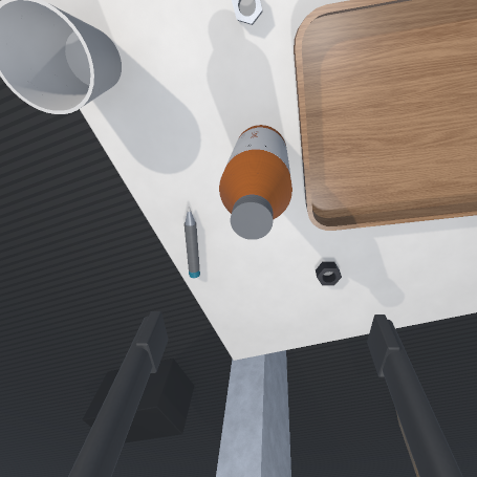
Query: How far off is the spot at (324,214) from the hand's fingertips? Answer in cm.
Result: 28.8
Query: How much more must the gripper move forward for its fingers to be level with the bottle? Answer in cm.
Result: 12.1
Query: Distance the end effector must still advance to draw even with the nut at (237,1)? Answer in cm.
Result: 25.7
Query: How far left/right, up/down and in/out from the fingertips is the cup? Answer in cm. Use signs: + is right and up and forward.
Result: -21.8, 10.1, 24.8
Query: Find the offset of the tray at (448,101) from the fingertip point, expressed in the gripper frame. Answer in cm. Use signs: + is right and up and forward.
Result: 19.5, 5.8, 26.5
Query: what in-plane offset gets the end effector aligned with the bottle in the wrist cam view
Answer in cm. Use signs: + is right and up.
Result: -0.9, 1.9
